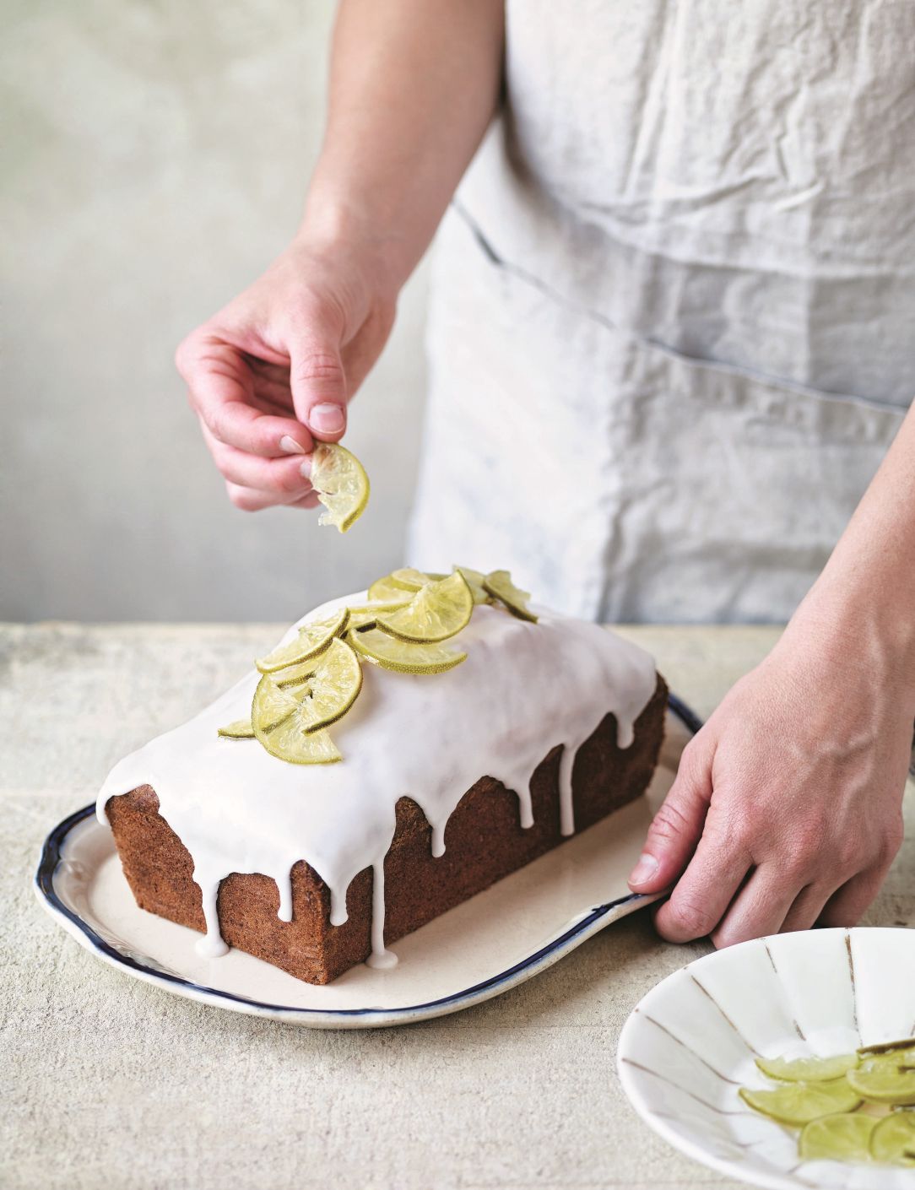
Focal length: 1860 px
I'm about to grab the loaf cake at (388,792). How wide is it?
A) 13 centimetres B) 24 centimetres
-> A)
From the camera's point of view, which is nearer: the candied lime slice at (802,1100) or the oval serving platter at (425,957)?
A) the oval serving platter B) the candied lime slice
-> B)
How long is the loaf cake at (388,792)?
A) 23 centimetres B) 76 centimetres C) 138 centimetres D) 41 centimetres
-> A)
